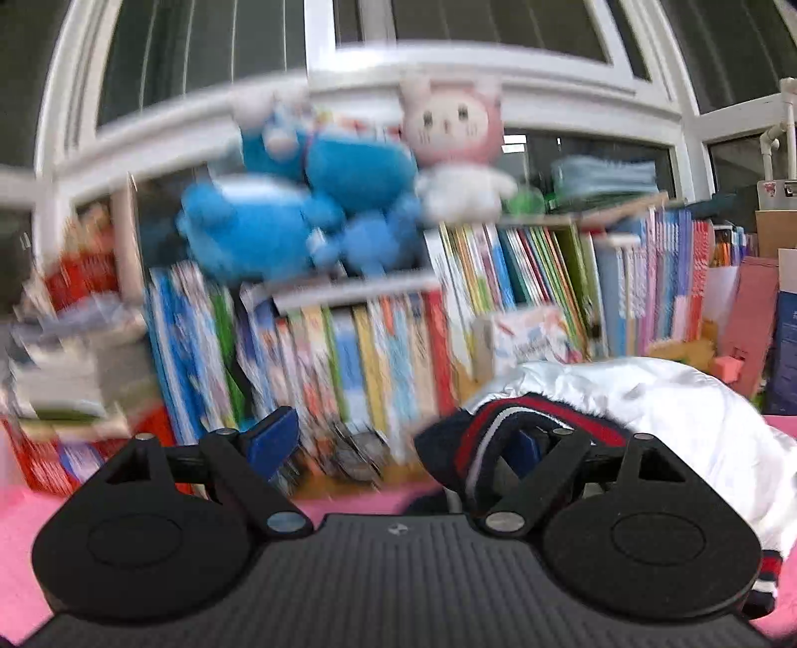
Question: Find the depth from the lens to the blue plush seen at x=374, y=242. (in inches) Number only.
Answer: 17.4

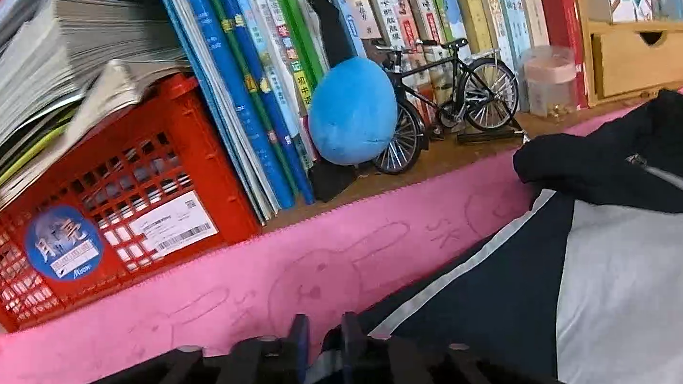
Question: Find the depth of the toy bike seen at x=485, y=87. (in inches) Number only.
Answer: 10.7

